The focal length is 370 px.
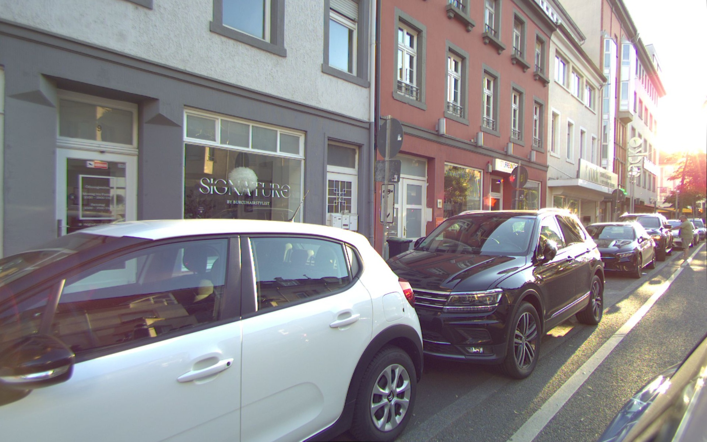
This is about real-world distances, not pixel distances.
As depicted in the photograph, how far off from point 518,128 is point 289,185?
11004 mm

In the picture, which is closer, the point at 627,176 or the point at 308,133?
the point at 308,133

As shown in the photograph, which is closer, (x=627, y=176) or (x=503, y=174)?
(x=503, y=174)

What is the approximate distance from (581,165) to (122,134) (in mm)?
17618

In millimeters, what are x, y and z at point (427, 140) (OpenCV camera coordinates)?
(2201, -2056, 10196)

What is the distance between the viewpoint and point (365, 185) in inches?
335

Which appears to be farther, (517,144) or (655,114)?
(655,114)

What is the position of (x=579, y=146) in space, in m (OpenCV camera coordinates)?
(12.63, -3.69, 20.05)

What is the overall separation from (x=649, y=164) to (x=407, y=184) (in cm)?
3829

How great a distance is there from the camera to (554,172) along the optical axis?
56.7 feet

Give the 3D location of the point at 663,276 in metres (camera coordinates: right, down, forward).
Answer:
(8.13, 1.48, 9.45)

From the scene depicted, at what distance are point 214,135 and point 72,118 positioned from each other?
1.92 meters

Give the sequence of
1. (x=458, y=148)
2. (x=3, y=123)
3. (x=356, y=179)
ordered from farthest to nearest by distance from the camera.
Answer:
(x=458, y=148)
(x=356, y=179)
(x=3, y=123)

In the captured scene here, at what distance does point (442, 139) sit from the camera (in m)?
10.6

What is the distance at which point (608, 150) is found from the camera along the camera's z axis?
25.1 metres

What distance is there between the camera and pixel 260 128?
22.9 ft

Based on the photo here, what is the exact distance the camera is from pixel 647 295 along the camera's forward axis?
7.21 meters

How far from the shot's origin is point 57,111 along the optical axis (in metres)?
5.08

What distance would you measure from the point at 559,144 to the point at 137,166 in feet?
61.2

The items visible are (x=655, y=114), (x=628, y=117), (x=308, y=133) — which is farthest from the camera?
(x=655, y=114)

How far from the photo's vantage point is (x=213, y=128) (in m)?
6.19

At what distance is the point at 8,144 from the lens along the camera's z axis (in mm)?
4311

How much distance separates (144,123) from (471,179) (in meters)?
10.6
